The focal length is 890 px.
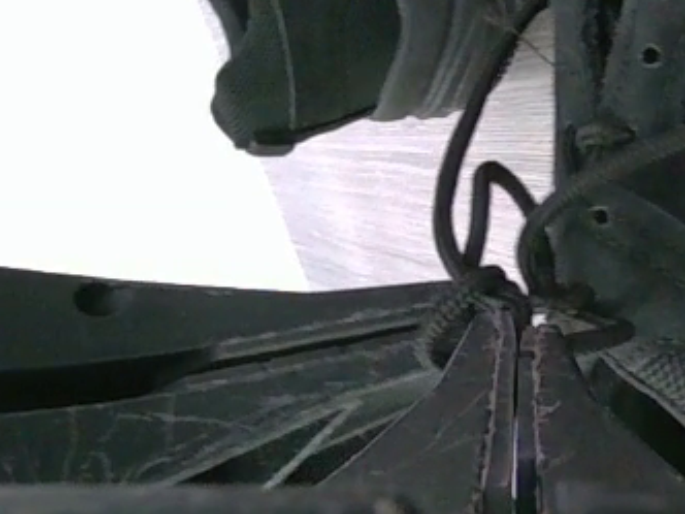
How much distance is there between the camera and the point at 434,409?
0.099 m

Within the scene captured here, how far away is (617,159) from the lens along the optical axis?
0.155 metres

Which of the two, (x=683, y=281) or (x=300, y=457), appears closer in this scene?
(x=683, y=281)

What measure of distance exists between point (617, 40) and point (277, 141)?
17.2 centimetres

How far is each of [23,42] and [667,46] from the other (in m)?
0.713

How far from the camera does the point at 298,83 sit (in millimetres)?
299

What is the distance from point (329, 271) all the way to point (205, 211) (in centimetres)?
16.6

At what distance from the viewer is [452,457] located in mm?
84

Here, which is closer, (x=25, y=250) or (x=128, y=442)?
(x=128, y=442)

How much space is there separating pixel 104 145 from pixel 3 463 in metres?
0.678

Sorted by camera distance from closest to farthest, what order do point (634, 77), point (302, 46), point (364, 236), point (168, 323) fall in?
1. point (634, 77)
2. point (168, 323)
3. point (302, 46)
4. point (364, 236)

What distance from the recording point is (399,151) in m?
0.493

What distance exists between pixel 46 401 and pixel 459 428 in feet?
0.332

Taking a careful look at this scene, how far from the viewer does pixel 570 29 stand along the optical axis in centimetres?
17.1

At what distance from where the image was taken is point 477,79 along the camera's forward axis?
1.027 ft

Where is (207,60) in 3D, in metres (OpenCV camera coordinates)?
(-0.114, -0.173, 0.822)

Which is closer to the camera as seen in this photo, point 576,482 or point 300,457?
point 576,482

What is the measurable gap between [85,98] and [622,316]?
0.703 meters

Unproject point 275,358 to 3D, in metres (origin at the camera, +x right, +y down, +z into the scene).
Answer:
(-0.012, 0.019, 0.176)

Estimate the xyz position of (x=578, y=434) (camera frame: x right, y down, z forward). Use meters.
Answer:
(0.024, 0.018, 0.088)

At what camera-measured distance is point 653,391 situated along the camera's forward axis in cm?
16.4

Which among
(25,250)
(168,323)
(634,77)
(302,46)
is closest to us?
(634,77)

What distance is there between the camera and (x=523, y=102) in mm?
350
